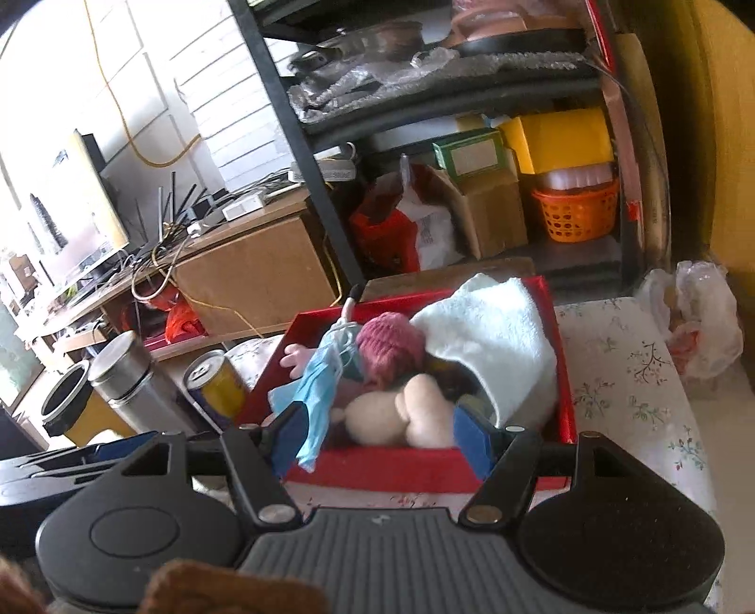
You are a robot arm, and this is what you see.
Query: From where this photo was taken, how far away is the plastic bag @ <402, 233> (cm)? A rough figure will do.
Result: 69 centimeters
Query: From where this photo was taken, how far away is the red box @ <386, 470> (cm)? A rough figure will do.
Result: 24 centimeters
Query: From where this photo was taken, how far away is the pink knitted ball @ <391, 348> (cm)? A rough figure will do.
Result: 25 centimeters
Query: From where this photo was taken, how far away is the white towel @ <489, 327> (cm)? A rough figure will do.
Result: 25 centimeters
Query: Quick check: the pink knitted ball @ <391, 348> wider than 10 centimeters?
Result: No
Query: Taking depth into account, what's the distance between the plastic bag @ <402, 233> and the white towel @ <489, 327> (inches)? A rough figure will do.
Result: 19 inches
